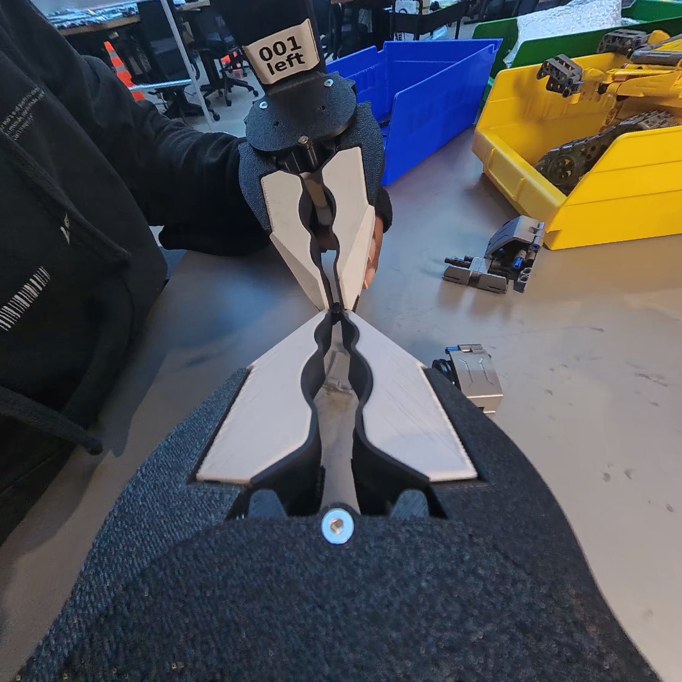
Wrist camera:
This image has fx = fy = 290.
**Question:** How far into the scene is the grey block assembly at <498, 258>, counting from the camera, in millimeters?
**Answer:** 261

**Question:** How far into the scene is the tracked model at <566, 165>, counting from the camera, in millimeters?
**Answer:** 315

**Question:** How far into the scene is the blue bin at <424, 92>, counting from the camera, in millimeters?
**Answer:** 343

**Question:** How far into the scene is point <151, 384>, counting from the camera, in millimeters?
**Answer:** 238

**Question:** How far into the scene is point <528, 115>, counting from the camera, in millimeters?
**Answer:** 351

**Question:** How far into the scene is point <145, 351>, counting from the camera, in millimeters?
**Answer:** 262

